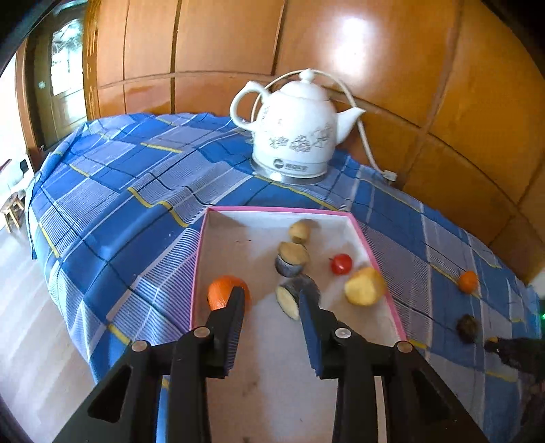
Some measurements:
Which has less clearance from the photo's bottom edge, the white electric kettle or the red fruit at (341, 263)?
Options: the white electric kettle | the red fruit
the red fruit
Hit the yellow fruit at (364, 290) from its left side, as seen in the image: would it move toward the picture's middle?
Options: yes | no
no
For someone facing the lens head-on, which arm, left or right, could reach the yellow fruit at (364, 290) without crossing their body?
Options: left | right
left
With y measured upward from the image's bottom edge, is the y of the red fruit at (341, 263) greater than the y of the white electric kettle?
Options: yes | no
no
